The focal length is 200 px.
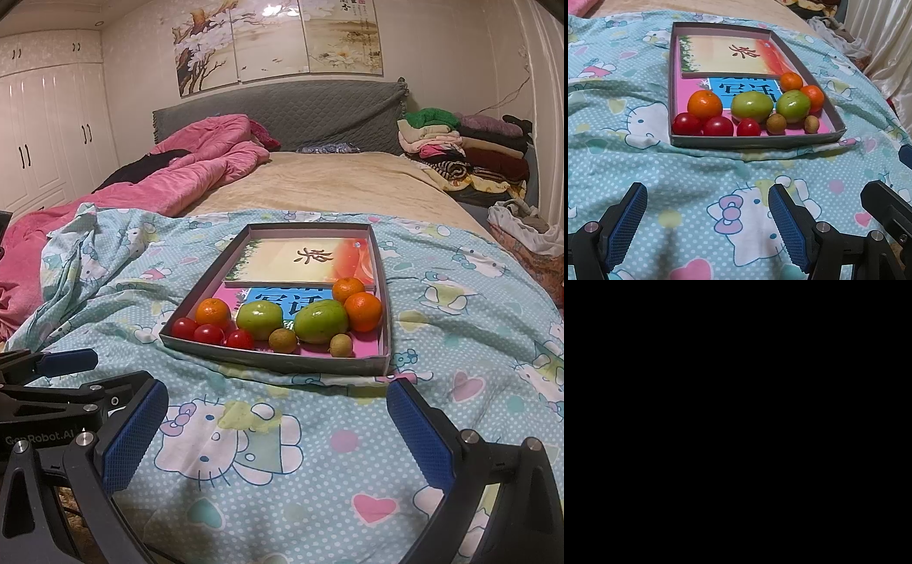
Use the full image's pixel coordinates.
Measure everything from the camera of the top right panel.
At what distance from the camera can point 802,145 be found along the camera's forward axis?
0.778ft

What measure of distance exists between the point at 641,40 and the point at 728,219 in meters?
0.350

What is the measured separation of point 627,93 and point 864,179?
34.9 cm

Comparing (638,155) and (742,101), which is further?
(742,101)

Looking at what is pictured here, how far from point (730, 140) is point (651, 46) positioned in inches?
9.95

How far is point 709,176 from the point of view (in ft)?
0.631

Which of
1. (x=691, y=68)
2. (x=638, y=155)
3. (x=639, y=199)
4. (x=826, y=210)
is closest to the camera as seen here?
(x=639, y=199)

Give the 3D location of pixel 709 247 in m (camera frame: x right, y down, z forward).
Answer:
(-0.024, 0.094, 0.156)

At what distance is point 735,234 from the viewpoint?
169mm

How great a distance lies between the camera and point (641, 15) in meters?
0.369

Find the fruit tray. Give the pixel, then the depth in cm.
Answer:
(756, 140), 20.6 cm

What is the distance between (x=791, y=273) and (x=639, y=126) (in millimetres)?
228

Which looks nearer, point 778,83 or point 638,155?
point 638,155

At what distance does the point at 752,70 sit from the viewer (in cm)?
31.5

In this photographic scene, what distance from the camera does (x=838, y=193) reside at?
22.5 cm

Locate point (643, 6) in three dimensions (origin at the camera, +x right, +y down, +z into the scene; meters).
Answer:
(-0.275, -0.405, 0.453)

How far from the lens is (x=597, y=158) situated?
165 millimetres

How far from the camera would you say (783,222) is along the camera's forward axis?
96mm
